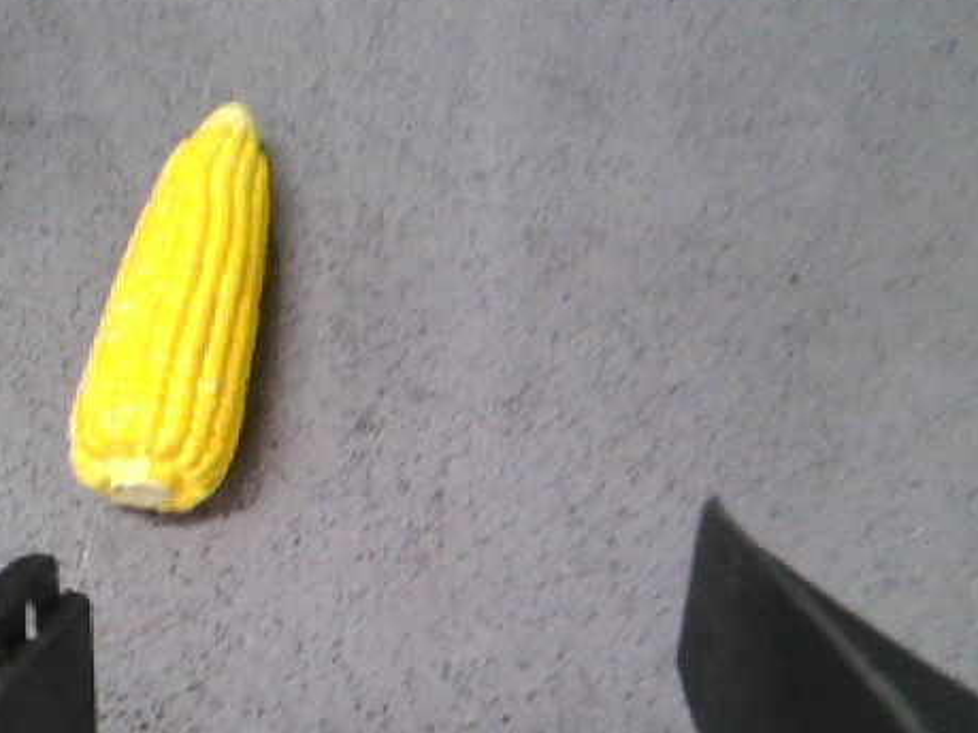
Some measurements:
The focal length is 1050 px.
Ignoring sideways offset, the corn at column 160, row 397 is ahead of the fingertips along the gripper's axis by 7.3 in.
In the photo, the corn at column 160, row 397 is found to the left of the gripper.
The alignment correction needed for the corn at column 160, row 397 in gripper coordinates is 2.5 in to the left and 2.2 in down.
